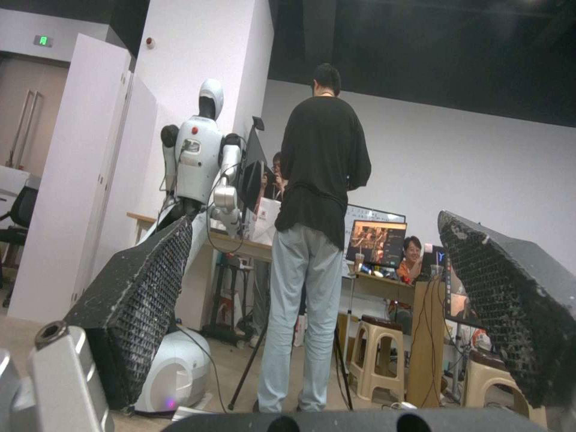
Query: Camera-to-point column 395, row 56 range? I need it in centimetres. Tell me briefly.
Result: 402 cm or so.
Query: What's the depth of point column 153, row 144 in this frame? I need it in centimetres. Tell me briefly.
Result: 235 cm.
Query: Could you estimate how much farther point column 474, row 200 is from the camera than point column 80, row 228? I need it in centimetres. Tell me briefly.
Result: Around 204 cm deeper.
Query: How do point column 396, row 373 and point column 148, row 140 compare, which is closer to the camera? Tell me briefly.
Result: Point column 396, row 373, I think.
